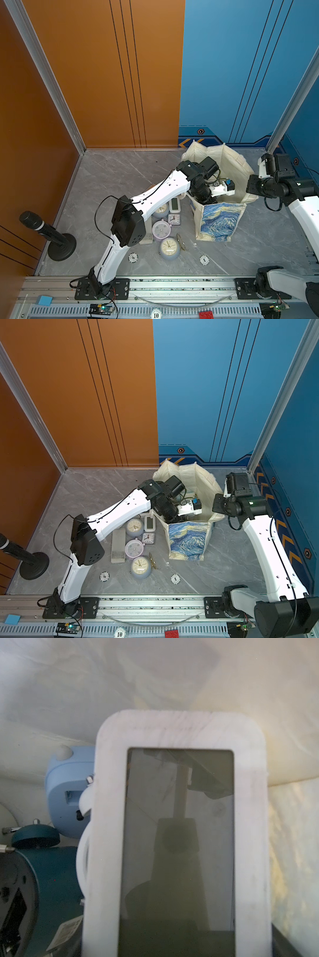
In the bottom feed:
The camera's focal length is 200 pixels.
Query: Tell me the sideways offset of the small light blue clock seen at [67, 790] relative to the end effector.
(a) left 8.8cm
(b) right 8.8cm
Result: a
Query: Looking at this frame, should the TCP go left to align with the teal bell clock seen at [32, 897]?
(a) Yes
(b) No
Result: a
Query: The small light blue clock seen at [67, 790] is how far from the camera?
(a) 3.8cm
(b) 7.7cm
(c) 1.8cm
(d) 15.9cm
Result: d
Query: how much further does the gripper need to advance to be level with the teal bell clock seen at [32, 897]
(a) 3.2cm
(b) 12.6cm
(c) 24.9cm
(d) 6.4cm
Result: a
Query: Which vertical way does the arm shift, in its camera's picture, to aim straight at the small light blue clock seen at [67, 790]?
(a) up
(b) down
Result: a
